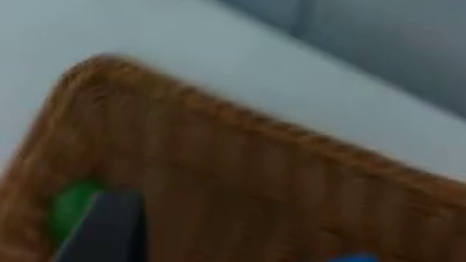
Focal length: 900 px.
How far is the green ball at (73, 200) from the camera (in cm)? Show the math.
True size ~ 3.5 cm
Edges: (51, 233), (87, 181)
Apparent size = sqrt((87 - 51)**2 + (233 - 181)**2) = 63 px
Distance from the camera = focal length * true size / apparent size = 900 * 3.5 / 63 = 50.0 cm
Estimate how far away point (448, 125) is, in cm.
60.9
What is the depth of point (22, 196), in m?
0.513
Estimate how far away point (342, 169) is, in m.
0.528
